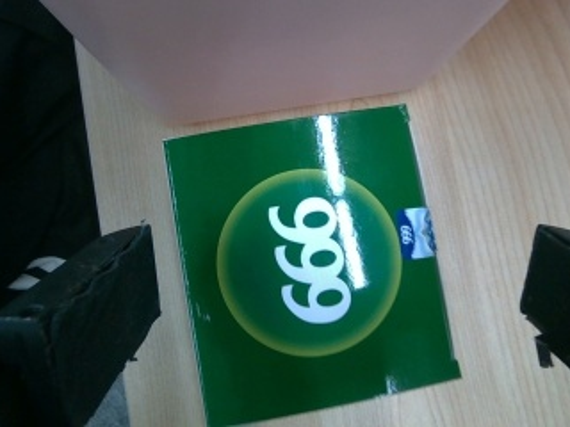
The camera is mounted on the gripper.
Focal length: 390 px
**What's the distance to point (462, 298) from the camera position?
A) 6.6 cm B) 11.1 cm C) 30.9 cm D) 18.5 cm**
D)

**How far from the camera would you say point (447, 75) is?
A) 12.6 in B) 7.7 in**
B)

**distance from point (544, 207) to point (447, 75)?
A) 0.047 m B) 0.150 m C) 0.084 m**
C)

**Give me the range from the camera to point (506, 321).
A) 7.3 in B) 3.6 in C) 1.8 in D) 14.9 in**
A)

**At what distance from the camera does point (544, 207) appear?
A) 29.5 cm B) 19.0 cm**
B)

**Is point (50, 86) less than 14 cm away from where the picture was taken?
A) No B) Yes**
A)

